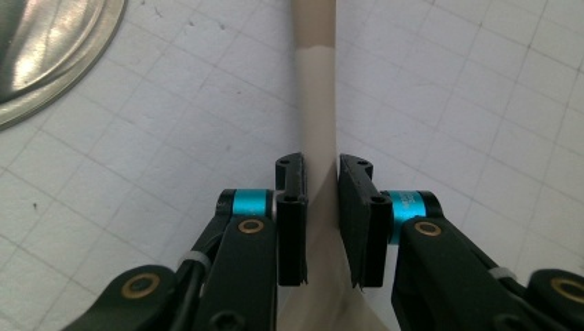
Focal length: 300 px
Measured from the camera, the farther of the spatula at (x=317, y=104) and the point at (x=197, y=24) is the point at (x=197, y=24).
Between the point at (x=434, y=232) and the point at (x=532, y=64), the more distant from the lens is the point at (x=532, y=64).
Measured from the camera, the point at (x=259, y=79) is 129 mm away.
Taking depth into account, the point at (x=197, y=24) and the spatula at (x=317, y=104) are 74 mm apart.
